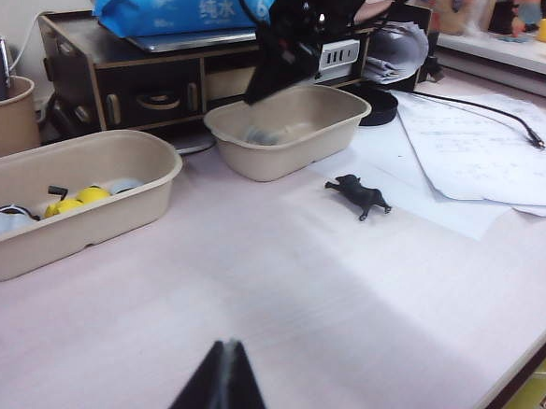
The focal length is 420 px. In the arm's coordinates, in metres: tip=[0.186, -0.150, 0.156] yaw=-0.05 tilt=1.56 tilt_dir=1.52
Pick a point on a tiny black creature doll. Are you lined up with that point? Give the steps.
Tiny black creature doll: pixel (362, 196)
Where the gripper would land if lowered vertically: below the image
Gap right in the image ≈ 0.091 m
Gap up in the image ≈ 0.268 m
Image right, in the arm's axes = (cos(yaw), sin(yaw)) = (cos(-0.05), sin(-0.05)) = (0.999, -0.050)
Image up, in the arm's axes = (-sin(yaw), cos(yaw)) = (0.050, 0.999)
Move = gap right × image right + gap up × image up = 0.091 × (0.999, -0.050) + 0.268 × (0.050, 0.999) = (0.104, 0.263) m
Goal = tip + move = (0.186, -0.150) + (0.104, 0.263) = (0.290, 0.113) m
Length of the move = √(0.104² + 0.263²) = 0.283 m
Lined up (within 0.02 m)? 0.283 ≥ 0.02, so no
